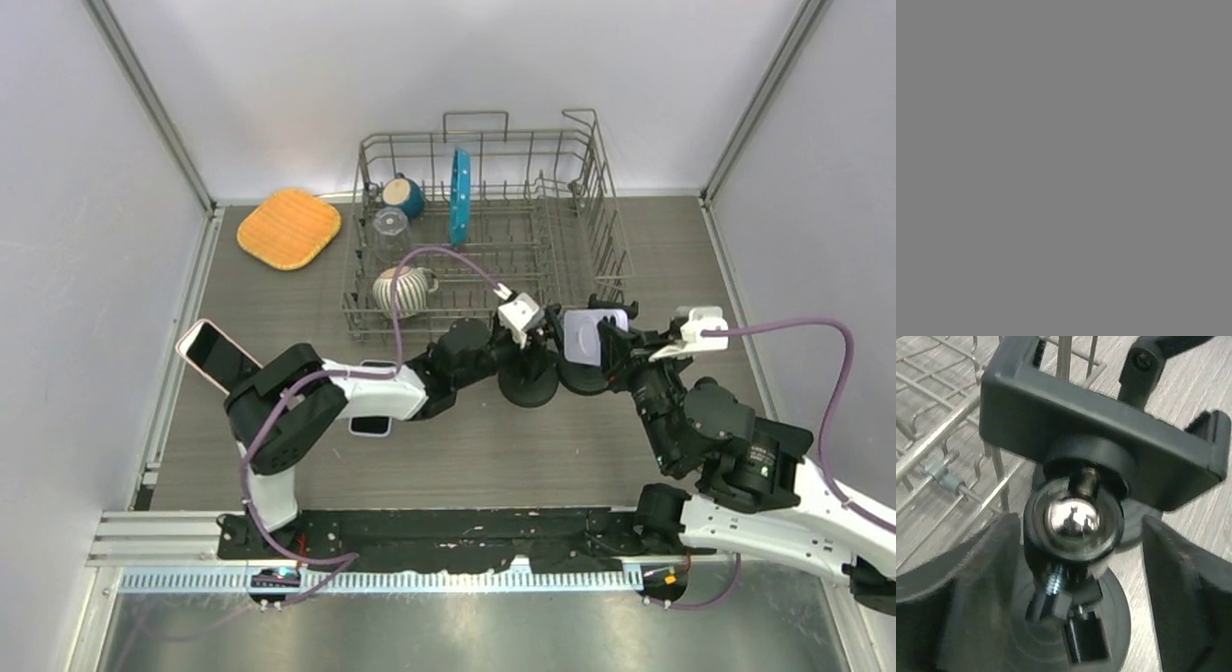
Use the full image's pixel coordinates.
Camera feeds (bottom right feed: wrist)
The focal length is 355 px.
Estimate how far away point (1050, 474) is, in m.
0.105
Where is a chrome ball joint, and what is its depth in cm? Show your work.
Location: (1072, 519)
Endpoints: (1047, 517), (1099, 517)
Size in pixels = 1099 − 1047 = 52 px
Real size ≈ 1.4 cm
Distance from the camera = focal length × real size / size in pixels = 355 × 1.4 / 52 = 9.6 cm
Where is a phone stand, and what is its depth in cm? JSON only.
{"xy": [1097, 438], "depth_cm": 9.6}
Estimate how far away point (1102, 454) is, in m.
0.094
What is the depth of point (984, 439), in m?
0.115
